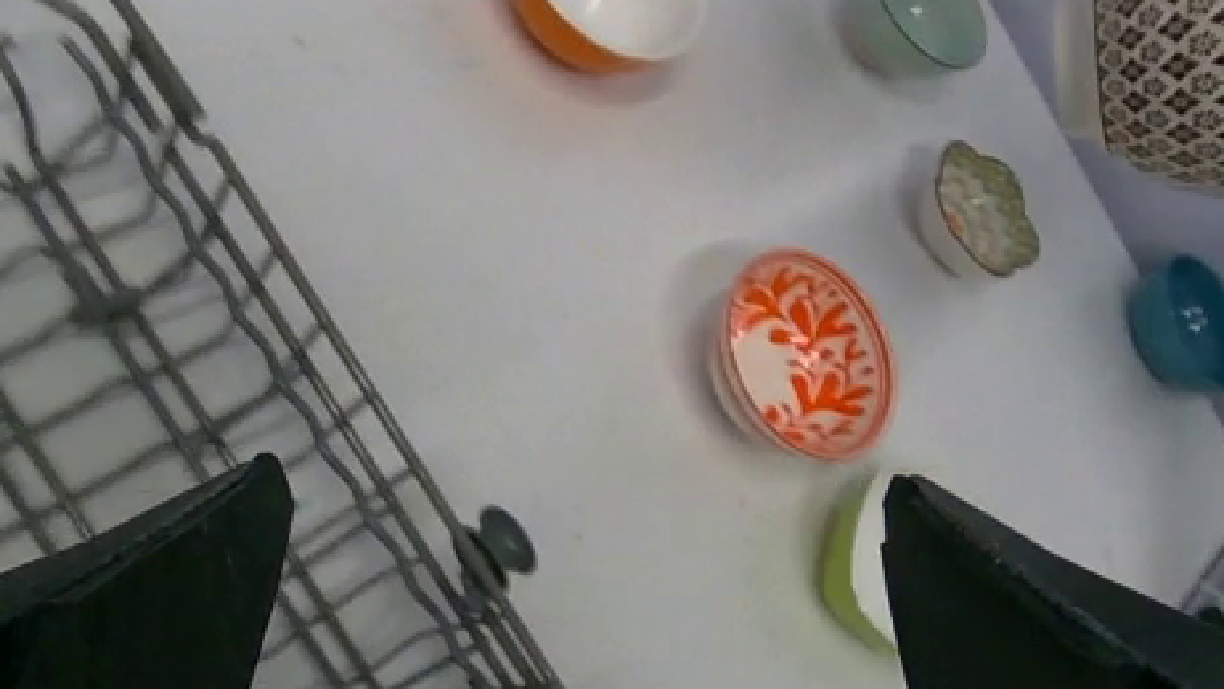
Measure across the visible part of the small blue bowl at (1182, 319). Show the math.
True size ≈ 11.0 cm
Edge pixels: (1154, 269), (1220, 390)
Size in pixels = √((1220 - 1154)² + (390 - 269)²) = 138 px
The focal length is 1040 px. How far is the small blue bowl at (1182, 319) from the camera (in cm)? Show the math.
Distance = focal length · true size / size in pixels = 1040 · 11.0 / 138 = 82.9 cm
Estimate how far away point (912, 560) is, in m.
0.133
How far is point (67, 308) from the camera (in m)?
0.399
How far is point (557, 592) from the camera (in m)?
0.478
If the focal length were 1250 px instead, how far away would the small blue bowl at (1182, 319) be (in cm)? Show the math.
Distance = focal length · true size / size in pixels = 1250 · 11.0 / 138 = 99.6 cm
